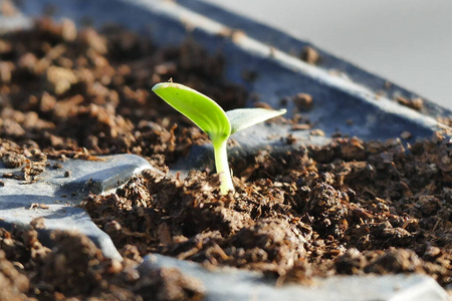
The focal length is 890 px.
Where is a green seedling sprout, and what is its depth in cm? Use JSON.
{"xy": [213, 121], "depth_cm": 21.4}
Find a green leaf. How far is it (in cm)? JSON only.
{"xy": [196, 108], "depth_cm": 21.3}
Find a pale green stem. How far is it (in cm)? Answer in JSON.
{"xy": [223, 166], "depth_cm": 22.1}
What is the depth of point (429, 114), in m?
0.262
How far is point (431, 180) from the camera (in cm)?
23.6
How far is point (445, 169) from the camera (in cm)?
23.4
